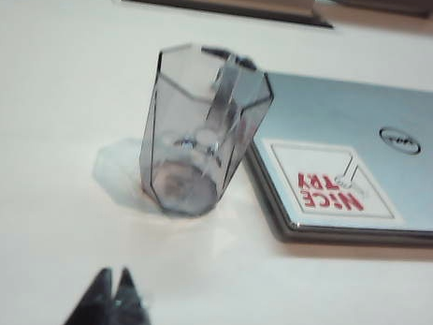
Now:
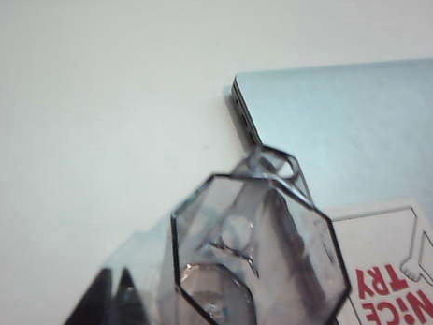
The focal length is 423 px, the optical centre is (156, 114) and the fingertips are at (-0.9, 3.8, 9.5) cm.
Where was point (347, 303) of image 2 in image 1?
[288, 188]
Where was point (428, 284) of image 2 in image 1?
[357, 191]
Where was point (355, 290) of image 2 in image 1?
[296, 183]
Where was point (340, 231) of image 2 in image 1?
[289, 152]
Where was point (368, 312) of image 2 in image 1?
[305, 195]
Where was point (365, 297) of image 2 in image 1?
[303, 187]
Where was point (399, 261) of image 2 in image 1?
[335, 176]
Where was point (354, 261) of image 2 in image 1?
[297, 169]
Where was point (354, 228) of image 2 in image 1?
[300, 152]
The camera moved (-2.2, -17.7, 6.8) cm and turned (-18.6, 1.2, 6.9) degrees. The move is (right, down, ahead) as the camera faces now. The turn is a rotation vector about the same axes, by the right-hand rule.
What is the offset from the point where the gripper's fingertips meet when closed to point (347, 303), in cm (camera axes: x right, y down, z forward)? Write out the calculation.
Match in image 1: (288, 188)
Lens distortion: small
Without the rotation = (288, 188) rotated by (18.6, -1.2, -6.9) degrees = (278, 34)
Parallax in y = 34 − 303 = -269 px
Pixels from centre = 34 − 114 = -80 px
Depth = (focal length × move down − pixels from centre × move ahead) ÷ parallax = (423 × (-17.7) − (-80) × 6.8) ÷ (-269) = (-7487.1 − (-544)) ÷ (-269) = -6943.1 ÷ (-269) = 25.8 cm
Right of the camera ≈ 11.5 cm
Down from the camera ≈ 11.4 cm
From the fingertips = (right, down, depth) − fingertips = (11.5, 11.4, 25.8) − (-0.9, 3.8, 9.5) = (12.4, 7.6, 16.3) cm
Between the fingers? no
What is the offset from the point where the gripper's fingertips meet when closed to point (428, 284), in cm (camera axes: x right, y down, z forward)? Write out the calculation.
Match in image 1: (357, 191)
Lens distortion: small
Without the rotation = (357, 191) rotated by (18.6, -1.2, -6.9) degrees = (346, 29)
Parallax in y = 29 − 284 = -255 px
Pixels from centre = 29 − 114 = -85 px
Depth = (focal length × move down − pixels from centre × move ahead) ÷ parallax = (423 × (-17.7) − (-85) × 6.8) ÷ (-255) = (-7487.1 − (-578)) ÷ (-255) = -6909.1 ÷ (-255) = 27.1 cm
Right of the camera ≈ 17.3 cm
Down from the camera ≈ 10.8 cm
From the fingertips = (right, down, depth) − fingertips = (17.3, 10.8, 27.1) − (-0.9, 3.8, 9.5) = (18.2, 7.0, 17.6) cm
Between the fingers? no
